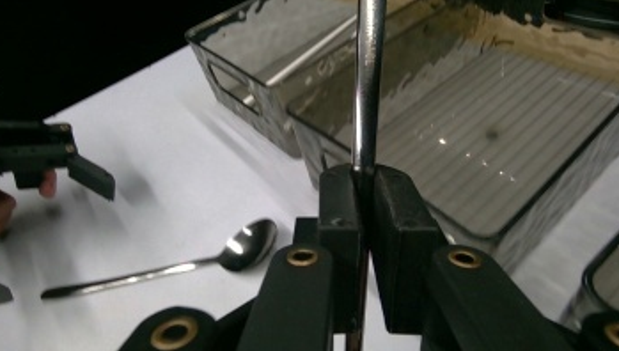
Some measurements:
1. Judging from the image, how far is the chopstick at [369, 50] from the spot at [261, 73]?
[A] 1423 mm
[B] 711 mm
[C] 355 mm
[C] 355 mm
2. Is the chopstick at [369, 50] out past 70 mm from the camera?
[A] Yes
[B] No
[A] Yes
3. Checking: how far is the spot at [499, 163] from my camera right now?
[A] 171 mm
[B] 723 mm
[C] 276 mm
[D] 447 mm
[C] 276 mm
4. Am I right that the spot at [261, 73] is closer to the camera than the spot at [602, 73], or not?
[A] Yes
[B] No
[B] No
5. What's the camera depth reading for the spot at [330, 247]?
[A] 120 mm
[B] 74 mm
[B] 74 mm
